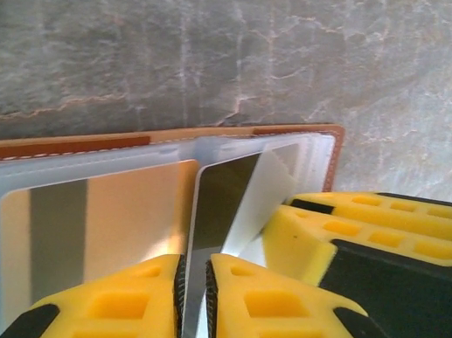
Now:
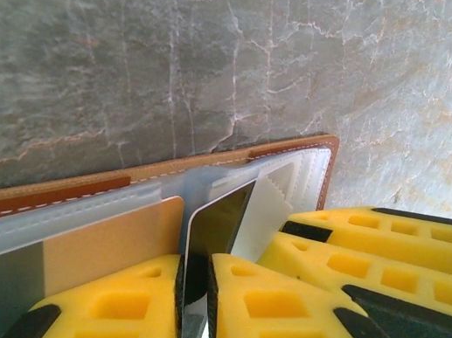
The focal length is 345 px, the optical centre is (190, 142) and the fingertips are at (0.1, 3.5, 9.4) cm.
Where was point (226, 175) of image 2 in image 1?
[234, 142]
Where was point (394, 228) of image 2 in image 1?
[394, 206]
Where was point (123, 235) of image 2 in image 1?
[147, 186]
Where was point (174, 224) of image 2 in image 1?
[189, 183]
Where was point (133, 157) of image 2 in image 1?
[149, 121]
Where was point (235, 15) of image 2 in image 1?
[239, 7]
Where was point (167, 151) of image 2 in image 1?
[179, 120]
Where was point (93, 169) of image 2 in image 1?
[116, 127]
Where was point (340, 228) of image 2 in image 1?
[343, 205]
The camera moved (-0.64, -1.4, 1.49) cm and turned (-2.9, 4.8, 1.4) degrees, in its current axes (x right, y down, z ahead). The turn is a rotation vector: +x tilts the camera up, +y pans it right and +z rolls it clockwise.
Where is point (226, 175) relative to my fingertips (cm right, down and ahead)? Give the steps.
Match in image 1: (234, 142)
Lens distortion: small
With the camera's turn undone = (234, 142) rotated by (2.9, -4.8, -1.4) degrees = (205, 124)
Disparity in y = 124 − 175 = -51 px
Pixels from centre = 124 − 142 = -18 px
Depth = (focal length × move down − pixels from centre × move ahead) / disparity = (345 × (-1.4) − (-18) × 1.49) / (-51) = (-483 − (-26.82)) / (-51) = -456.18 / (-51) = 8.9 cm
Right of the camera = (x − centre x) × depth / focal length = (226 − 190) × 8.9 / 345 = 0.9 cm
Down from the camera = (y − centre y) × depth / focal length = (175 − 142) × 8.9 / 345 = 0.9 cm
Offset = (right, down, depth) − fingertips = (0.9, 0.9, 8.9) − (0.1, 3.5, 9.4) = (0.8, -2.6, -0.5) cm
Between the fingers? no
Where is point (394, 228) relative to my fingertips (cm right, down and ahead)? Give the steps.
Match in image 1: (394, 206)
Lens distortion: small
With the camera's turn undone = (394, 206) rotated by (2.9, -4.8, -1.4) degrees = (357, 181)
Disparity in y = 181 − 228 = -47 px
Pixels from centre = 181 − 142 = 39 px
Depth = (focal length × move down − pixels from centre × move ahead) / disparity = (345 × (-1.4) − 39 × 1.49) / (-47) = (-483 − 58.11) / (-47) = -541.11 / (-47) = 11.5 cm
Right of the camera = (x − centre x) × depth / focal length = (394 − 190) × 11.5 / 345 = 6.8 cm
Down from the camera = (y − centre y) × depth / focal length = (228 − 142) × 11.5 / 345 = 2.9 cm
Offset = (right, down, depth) − fingertips = (6.8, 2.9, 11.5) − (0.1, 3.5, 9.4) = (6.7, -0.6, 2.1) cm
Between the fingers? no
